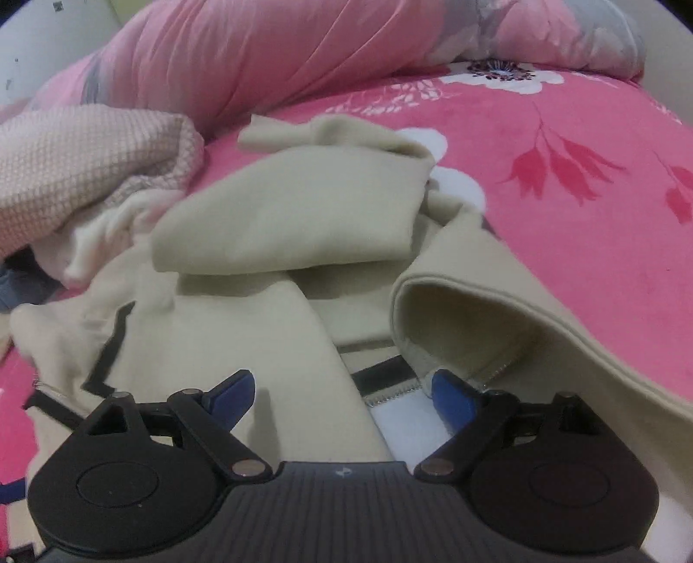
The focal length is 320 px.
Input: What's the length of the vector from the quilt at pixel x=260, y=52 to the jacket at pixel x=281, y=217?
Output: 31.8cm.
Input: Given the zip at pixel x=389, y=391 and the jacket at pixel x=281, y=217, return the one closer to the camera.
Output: The zip.
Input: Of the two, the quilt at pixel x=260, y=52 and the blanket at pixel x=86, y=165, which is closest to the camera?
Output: The blanket.
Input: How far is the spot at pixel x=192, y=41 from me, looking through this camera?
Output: 29.9cm.
